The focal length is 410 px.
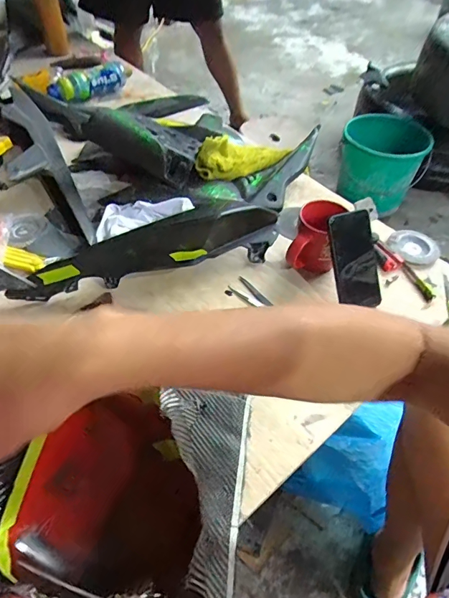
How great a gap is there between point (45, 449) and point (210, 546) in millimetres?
235

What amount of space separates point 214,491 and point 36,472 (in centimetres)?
22.9

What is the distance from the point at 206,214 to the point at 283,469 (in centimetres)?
37.9

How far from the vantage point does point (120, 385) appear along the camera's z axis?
22.6 centimetres

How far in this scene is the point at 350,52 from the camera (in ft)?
7.229

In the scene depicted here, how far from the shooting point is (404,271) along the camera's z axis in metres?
0.728

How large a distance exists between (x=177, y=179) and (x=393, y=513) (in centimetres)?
71.5

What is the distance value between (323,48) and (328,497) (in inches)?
94.76

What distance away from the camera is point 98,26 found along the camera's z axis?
2266 millimetres

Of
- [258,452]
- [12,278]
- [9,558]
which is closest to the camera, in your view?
[9,558]

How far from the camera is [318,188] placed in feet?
2.866

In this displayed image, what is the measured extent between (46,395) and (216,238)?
1.580 feet

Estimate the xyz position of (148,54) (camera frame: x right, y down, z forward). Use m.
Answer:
(-0.470, -1.516, 2.543)

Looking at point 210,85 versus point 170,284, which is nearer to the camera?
point 170,284

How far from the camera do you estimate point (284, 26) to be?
8.083ft

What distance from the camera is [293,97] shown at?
190.6 centimetres

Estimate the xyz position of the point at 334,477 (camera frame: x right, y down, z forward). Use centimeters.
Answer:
(20.0, 32.5, 74.4)

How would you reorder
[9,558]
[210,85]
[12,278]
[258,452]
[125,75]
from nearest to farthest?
[9,558] → [258,452] → [12,278] → [125,75] → [210,85]

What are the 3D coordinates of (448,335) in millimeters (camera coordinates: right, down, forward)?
(151, 25, 275)

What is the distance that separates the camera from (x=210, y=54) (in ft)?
4.963

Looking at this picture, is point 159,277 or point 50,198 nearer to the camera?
point 159,277

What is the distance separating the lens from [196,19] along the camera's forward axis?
1.421 m

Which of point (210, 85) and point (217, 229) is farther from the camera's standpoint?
point (210, 85)
